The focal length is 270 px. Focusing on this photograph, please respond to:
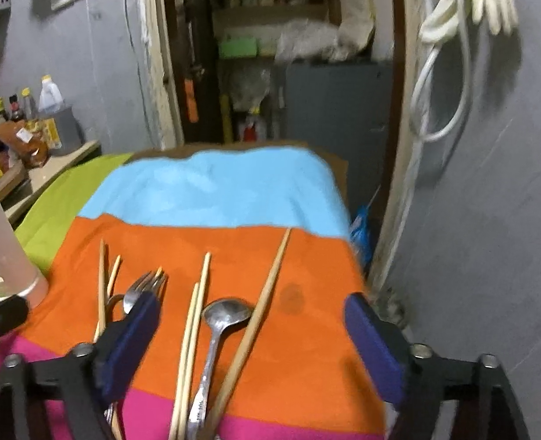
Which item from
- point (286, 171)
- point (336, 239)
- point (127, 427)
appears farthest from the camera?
point (286, 171)

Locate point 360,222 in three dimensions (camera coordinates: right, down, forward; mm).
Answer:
(401, 12, 1152)

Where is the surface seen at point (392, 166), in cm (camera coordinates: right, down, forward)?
(42.0, -18.3, 85.1)

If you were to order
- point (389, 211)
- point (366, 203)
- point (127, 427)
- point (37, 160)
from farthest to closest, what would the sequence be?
point (366, 203) > point (389, 211) > point (37, 160) > point (127, 427)

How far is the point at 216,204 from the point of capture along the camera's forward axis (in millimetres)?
329

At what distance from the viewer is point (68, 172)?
0.449 meters

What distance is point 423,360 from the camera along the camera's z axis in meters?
0.065

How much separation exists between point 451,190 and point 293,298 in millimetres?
725

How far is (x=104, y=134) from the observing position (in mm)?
675

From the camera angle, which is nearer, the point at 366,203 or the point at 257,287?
the point at 257,287

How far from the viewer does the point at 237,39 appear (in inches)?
58.07

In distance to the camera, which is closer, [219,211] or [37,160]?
[219,211]

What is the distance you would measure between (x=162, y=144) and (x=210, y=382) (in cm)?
70.7

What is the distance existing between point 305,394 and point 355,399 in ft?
0.114

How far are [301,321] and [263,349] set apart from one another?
0.038m

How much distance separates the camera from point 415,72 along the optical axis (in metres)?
0.591

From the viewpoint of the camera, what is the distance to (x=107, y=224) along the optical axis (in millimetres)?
298

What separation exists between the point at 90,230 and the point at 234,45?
167.2 cm

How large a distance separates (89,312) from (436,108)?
0.880 m

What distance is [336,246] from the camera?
0.269 meters

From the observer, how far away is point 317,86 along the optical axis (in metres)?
0.951

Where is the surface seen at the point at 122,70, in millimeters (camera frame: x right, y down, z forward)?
(-394, -411, 573)

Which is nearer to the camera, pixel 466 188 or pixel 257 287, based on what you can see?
pixel 257 287
